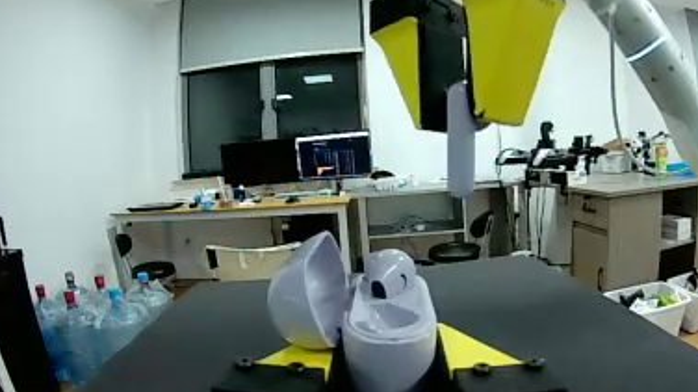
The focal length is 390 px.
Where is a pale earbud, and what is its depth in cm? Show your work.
Pixel: (459, 140)
Endpoints: (461, 82), (461, 197)
Apparent size = 197 - 82 = 115 px
True size ~ 3.0 cm
Depth = focal length * true size / apparent size = 390 * 3.0 / 115 = 10.2 cm
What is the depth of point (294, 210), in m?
2.23
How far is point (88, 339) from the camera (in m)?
1.23
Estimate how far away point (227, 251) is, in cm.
148.5
